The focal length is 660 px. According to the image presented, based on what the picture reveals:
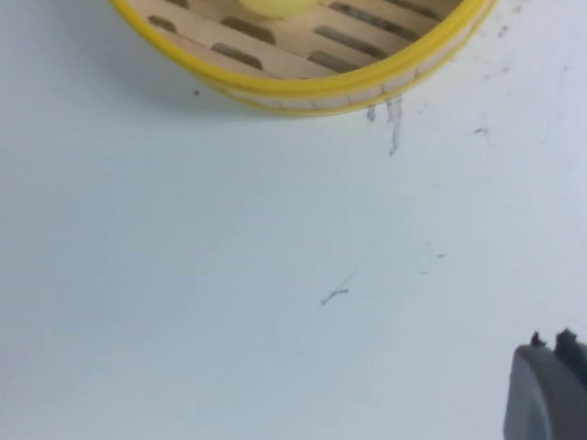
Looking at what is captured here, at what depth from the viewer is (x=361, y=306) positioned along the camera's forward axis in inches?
14.31

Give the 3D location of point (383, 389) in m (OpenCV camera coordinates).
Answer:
(0.050, 0.093, 0.361)

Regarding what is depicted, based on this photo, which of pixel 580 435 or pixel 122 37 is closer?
pixel 580 435

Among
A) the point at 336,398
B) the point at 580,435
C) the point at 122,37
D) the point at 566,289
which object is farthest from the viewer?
the point at 122,37

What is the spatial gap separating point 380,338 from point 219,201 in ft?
0.392

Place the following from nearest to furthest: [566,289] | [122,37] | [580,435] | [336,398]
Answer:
[580,435] → [566,289] → [336,398] → [122,37]

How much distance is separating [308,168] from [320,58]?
0.201ft

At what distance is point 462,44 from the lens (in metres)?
0.345

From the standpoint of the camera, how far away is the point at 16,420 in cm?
40.3

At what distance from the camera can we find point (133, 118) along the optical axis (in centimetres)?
39.0

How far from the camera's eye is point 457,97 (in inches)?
13.95

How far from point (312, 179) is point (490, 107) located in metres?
0.102

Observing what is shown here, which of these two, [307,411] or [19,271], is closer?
[307,411]

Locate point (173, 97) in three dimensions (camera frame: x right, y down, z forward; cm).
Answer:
(-7.0, -7.1, 38.5)

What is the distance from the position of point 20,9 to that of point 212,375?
9.79 inches

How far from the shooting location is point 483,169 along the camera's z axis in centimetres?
35.2

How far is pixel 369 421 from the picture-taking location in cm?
36.2

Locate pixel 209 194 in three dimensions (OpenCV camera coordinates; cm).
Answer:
(-4.8, -1.5, 38.1)

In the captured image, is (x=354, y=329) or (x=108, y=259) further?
(x=108, y=259)

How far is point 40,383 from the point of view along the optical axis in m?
0.401

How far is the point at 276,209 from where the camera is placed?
0.373 meters

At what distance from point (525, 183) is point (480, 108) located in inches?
1.83

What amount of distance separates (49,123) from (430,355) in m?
0.261
